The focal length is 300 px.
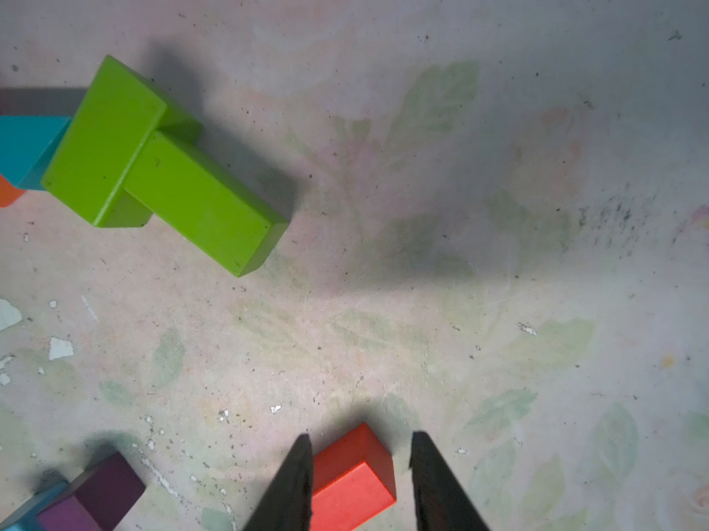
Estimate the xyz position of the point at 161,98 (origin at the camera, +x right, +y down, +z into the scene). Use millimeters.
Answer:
(-80, -65, 125)

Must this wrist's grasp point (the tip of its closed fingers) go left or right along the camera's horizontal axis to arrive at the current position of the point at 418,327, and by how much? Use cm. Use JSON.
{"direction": "right", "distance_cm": 3.6}

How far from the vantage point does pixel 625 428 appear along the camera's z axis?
0.577ft

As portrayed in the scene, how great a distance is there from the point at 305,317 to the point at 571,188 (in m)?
0.155

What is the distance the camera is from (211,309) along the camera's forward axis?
6.64 inches

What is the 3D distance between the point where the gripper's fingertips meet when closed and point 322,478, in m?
0.087

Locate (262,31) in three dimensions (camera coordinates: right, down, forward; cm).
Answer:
(-4.5, -10.6, 14.7)

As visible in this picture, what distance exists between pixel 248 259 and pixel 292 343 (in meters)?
0.059

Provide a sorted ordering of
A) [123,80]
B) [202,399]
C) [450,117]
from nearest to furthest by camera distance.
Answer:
[123,80]
[450,117]
[202,399]

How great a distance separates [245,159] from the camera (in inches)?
6.15

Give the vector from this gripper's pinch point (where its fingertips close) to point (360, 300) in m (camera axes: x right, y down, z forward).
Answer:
(0.003, -0.034, 0.072)

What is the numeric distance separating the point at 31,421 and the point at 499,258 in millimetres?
292

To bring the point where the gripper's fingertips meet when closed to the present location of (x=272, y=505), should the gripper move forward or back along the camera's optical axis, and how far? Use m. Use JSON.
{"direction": "back", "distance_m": 0.029}

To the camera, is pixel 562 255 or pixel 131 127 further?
pixel 562 255

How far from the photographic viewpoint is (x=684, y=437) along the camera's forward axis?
0.579 ft

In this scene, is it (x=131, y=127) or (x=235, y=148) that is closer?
(x=131, y=127)

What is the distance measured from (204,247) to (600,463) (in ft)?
0.826

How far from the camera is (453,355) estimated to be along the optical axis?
0.559 feet

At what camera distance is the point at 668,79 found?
148 millimetres

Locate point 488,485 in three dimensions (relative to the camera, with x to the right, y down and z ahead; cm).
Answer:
(8.3, 12.7, 18.3)

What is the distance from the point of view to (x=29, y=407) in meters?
0.179

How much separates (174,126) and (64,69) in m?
0.075

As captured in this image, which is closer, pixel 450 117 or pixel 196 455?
pixel 450 117

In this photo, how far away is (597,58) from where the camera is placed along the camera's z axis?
5.79 inches

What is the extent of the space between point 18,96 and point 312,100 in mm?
150

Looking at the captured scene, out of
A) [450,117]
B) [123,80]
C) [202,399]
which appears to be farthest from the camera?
[202,399]

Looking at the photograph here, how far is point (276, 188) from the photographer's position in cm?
15.8
